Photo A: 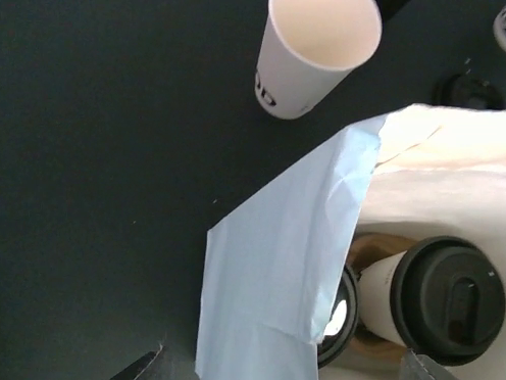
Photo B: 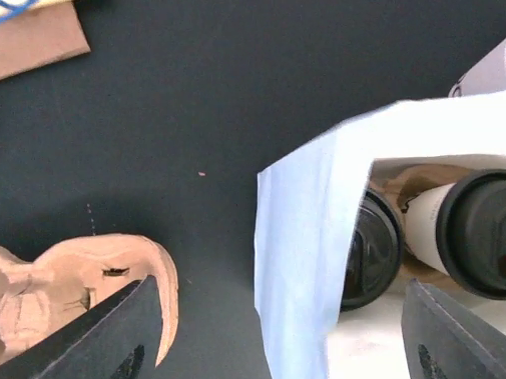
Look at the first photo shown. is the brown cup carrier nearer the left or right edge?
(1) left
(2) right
2

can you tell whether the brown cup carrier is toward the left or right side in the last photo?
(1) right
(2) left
2

